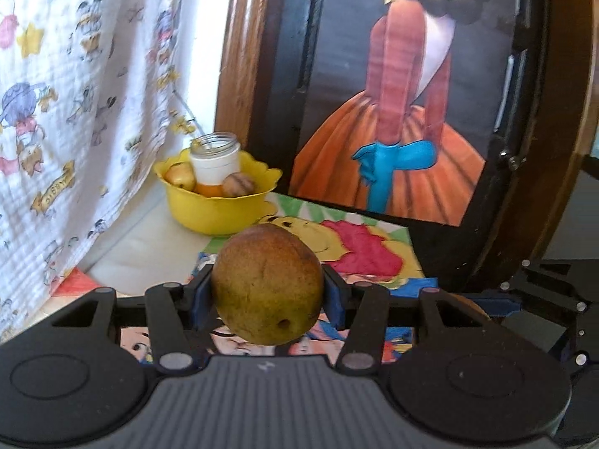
how wide would u say the pale apple at (180, 175) is
Use inches. Tell me briefly.
Approximately 2 inches.
Which of these two is further from the camera: the yellow-green pear at (267, 284), the girl at (410, 72)? Tell me briefly.
My answer is the girl.
For the log: distance between the jar at (216, 156) and the pale apple at (180, 175) (inches)? Tell me briefly.
Around 3 inches, point to point.
